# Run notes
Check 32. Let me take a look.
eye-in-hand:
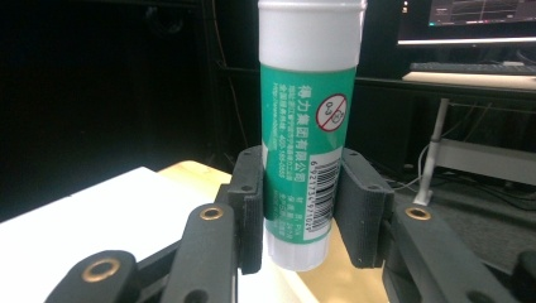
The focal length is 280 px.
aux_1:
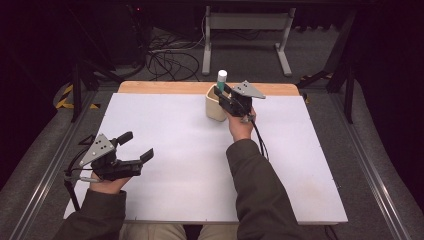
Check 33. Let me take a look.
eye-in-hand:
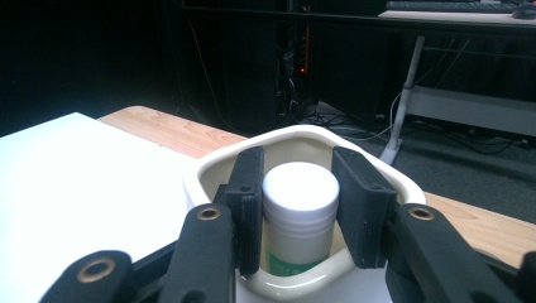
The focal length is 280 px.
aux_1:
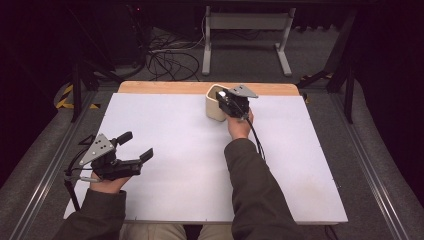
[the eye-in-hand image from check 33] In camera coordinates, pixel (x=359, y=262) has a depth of 77 mm.
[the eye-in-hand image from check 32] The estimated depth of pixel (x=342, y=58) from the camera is 67 mm.
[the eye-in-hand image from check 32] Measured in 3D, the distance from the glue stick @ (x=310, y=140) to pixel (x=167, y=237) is 317 mm.
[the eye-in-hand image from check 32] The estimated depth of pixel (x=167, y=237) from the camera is 340 mm.
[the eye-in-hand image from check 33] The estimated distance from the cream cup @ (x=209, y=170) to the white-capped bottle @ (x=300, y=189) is 52 mm.
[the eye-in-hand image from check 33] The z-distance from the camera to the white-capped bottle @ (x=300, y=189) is 88 mm.
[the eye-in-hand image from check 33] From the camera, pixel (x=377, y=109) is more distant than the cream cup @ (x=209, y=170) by 1435 mm.
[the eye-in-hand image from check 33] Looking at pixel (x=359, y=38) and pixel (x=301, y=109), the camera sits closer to pixel (x=359, y=38).
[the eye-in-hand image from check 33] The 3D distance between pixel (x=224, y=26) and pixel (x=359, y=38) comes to 753 mm.
